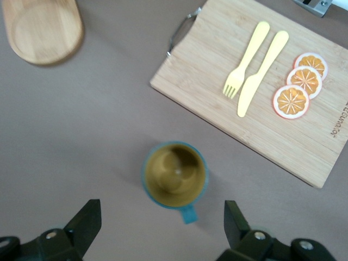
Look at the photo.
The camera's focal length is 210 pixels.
Prompt: How far ahead along the tool axis is the cup @ (175,175) from the TCP?
Response: About 7.4 inches

Prompt: how far left-right is the cup @ (175,175) relative to the hand
Response: Right: 0.4 inches

